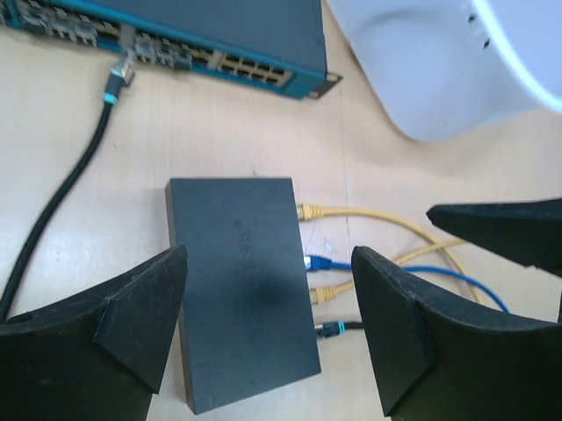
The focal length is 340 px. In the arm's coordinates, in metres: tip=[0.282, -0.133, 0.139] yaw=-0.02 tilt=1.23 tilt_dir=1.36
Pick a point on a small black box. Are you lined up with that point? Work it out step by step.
Small black box: at (248, 337)
Spot straight below the gripper: (207, 277)
Gap right in the image ≈ 0.033 m
Gap up in the image ≈ -0.040 m
Image right, in the arm's axes = (cos(yaw), sin(yaw)) = (cos(-0.02), sin(-0.02)) = (1.000, -0.020)
Image up, in the arm's axes = (-sin(yaw), cos(yaw)) = (0.020, 1.000)
Move = gap right × image right + gap up × image up = 0.033 × (1.000, -0.020) + (-0.040) × (0.020, 1.000) = (0.032, -0.041) m
Target = tip + move = (0.282, -0.133) + (0.032, -0.041) = (0.314, -0.174) m
Distance to move = √(0.032² + (-0.041)²) = 0.052 m
Lined up (within 0.02 m)? 0.052 ≥ 0.02, so no
